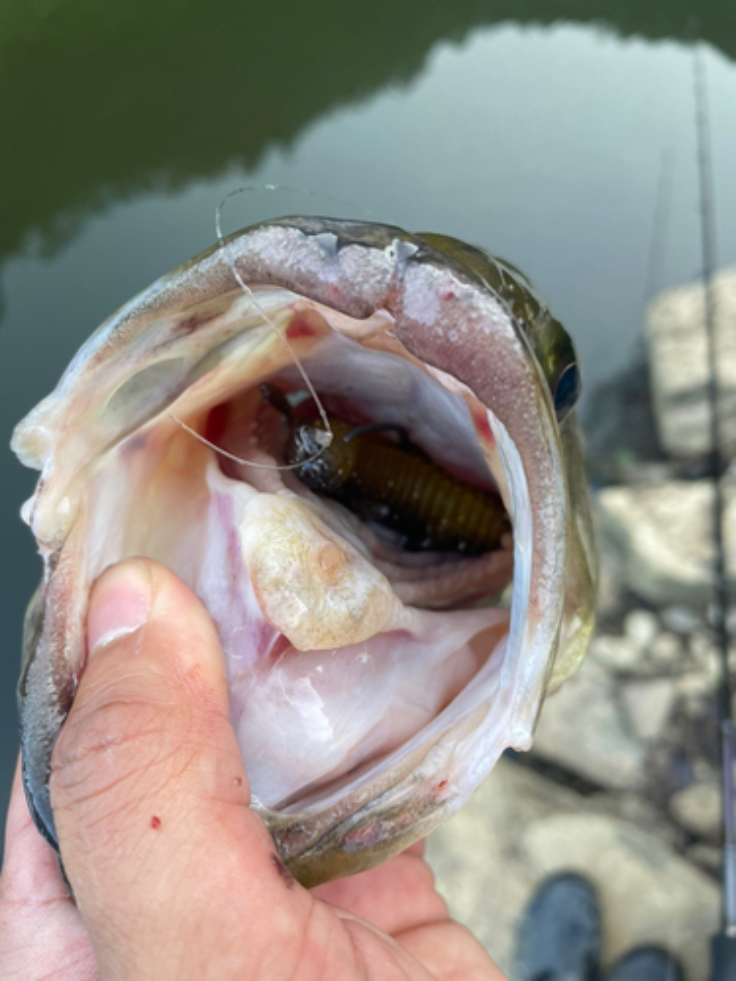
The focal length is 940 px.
A grasp on the largemouth bass requires a jaw opening of about 4 inches.
The distance from the camera to the largemouth bass is 6 inches.
